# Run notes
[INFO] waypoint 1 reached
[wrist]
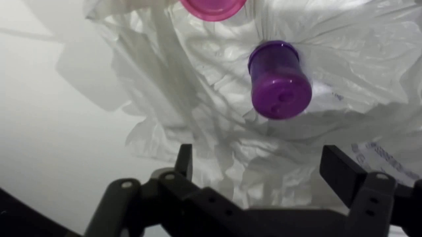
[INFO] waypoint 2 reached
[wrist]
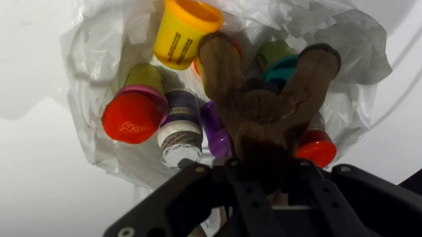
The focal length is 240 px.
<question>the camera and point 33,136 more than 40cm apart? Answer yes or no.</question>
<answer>no</answer>
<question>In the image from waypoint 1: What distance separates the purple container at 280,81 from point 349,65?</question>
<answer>Straight line: 8.6cm.</answer>
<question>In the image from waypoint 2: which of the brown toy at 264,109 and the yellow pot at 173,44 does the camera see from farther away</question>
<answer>It's the yellow pot.</answer>
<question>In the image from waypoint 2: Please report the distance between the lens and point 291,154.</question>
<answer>It's roughly 13.4cm from the lens.</answer>
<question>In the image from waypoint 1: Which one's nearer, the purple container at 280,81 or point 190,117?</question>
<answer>Going with the purple container at 280,81.</answer>
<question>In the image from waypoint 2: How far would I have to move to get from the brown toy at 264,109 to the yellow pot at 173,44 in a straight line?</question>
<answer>Roughly 10.0cm in a straight line.</answer>
